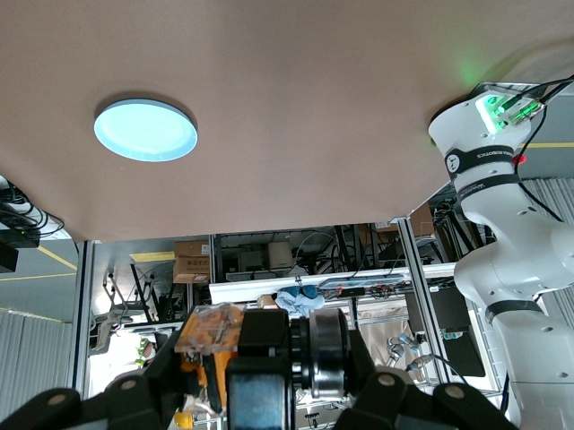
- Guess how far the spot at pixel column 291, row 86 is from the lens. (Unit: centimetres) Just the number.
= 62.7
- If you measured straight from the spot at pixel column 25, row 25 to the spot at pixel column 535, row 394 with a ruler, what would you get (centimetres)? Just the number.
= 94.0
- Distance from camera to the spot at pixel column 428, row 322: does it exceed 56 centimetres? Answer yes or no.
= Yes.
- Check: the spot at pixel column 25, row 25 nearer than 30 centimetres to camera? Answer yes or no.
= No.
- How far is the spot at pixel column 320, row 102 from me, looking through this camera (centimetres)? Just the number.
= 68.0
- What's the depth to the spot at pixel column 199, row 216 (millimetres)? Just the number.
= 1135
